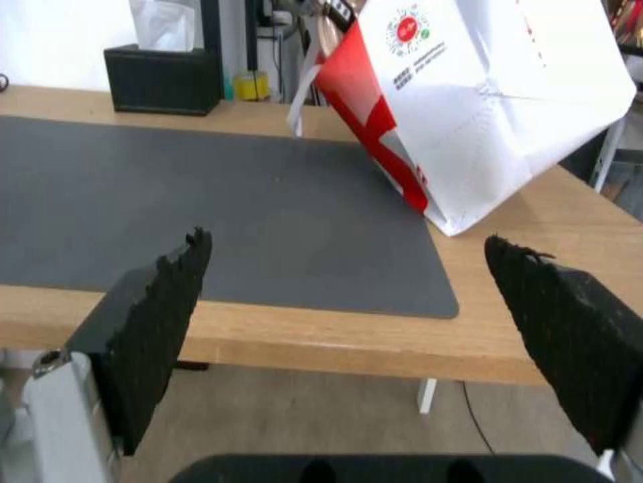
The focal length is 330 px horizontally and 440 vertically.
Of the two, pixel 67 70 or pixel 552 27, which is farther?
pixel 67 70

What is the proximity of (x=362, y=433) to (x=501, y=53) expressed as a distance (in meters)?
1.05

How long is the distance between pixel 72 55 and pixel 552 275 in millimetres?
1063

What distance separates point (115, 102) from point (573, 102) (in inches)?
31.32

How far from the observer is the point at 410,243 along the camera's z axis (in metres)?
0.37

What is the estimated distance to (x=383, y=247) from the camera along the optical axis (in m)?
0.36

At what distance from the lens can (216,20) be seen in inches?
34.98

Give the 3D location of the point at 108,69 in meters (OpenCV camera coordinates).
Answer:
(-0.446, -0.271, 0.667)

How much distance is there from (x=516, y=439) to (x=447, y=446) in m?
0.26

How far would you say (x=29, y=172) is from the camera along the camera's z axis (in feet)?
1.52

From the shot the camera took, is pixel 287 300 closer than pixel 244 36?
Yes

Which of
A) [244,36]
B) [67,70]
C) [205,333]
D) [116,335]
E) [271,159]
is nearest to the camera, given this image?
[116,335]

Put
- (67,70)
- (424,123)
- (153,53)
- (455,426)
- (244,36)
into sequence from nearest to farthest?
1. (424,123)
2. (153,53)
3. (67,70)
4. (455,426)
5. (244,36)

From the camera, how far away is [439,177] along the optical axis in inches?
14.25

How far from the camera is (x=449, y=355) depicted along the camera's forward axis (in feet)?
0.84

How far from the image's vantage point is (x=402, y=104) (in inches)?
13.77

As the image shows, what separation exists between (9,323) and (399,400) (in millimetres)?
1194

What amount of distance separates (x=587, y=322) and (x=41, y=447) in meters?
0.12

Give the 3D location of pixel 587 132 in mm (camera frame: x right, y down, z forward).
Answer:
(254, -79, 304)

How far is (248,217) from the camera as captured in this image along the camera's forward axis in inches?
15.75

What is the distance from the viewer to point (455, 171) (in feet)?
1.16

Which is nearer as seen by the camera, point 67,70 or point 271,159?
point 271,159

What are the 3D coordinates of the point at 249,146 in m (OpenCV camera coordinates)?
(-0.129, -0.128, 0.575)
